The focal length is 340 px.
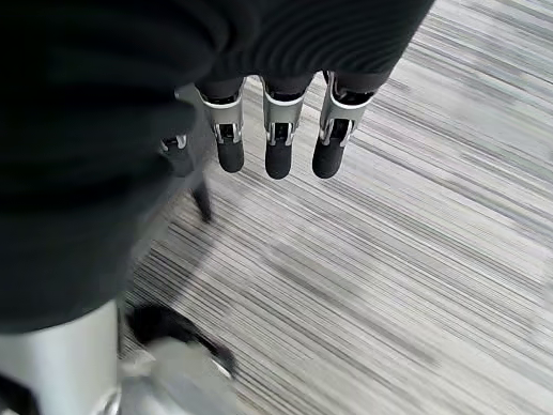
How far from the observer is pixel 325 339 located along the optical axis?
0.549m

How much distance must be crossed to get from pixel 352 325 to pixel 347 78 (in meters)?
0.525

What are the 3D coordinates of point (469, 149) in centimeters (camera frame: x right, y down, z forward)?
(39.6, -11.9, 73.0)

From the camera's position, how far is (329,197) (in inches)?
26.10

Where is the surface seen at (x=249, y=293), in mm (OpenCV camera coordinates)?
(-47, 150, 576)

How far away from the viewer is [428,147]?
0.726 meters

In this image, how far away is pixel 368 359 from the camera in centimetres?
53.9

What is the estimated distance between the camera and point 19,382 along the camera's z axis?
6.5cm

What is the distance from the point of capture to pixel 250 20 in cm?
6.6

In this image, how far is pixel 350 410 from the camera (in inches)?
19.97

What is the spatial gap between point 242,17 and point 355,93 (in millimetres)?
70

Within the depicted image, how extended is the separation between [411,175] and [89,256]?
70.6 centimetres

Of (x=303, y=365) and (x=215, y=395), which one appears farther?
(x=303, y=365)

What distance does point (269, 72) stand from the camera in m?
0.089

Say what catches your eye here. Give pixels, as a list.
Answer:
- striped floor (441, 259)

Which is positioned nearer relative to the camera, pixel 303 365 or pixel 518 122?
pixel 303 365

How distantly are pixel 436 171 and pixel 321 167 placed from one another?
0.588m

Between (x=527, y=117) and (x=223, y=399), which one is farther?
(x=527, y=117)
